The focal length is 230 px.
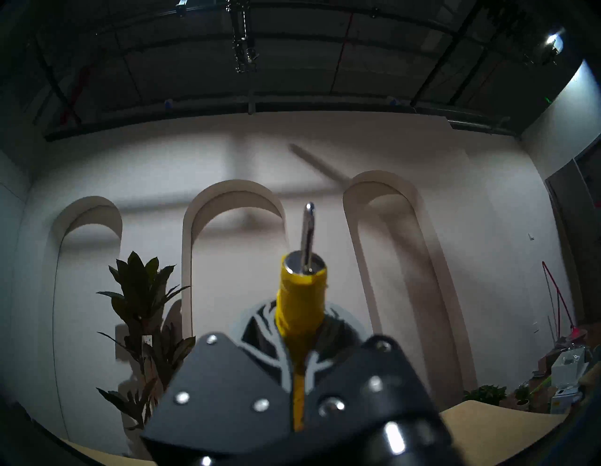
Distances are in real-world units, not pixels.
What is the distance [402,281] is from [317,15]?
11.818 feet

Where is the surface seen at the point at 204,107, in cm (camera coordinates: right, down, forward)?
(-93.5, -126.8, 216.3)

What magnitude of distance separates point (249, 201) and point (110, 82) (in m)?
3.392

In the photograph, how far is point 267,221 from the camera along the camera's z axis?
1976 mm

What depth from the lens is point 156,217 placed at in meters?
1.691

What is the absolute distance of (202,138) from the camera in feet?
6.643

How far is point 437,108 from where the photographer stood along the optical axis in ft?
8.383

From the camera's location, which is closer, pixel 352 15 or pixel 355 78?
pixel 352 15

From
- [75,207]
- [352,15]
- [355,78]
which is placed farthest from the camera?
[355,78]

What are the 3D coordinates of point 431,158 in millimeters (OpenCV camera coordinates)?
(1377, -764, 2213)

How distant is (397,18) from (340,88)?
7.963 ft

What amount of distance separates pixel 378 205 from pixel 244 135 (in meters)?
1.434

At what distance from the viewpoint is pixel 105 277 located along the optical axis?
1.640 meters

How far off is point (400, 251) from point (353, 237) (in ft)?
1.454

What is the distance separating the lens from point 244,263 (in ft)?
5.976

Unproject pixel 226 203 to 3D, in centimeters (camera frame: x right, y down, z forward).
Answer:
(-63.2, -26.5, 200.4)

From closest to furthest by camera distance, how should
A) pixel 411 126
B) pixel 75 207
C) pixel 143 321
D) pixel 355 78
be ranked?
pixel 143 321
pixel 75 207
pixel 411 126
pixel 355 78

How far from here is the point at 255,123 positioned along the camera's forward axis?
7.047 feet

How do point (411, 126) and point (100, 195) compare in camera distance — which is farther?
point (411, 126)

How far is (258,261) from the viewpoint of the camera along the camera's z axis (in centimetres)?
184.0

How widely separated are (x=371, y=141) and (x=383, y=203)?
0.637 metres

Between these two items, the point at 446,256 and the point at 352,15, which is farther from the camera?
the point at 352,15

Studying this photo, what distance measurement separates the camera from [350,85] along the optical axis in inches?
149.07
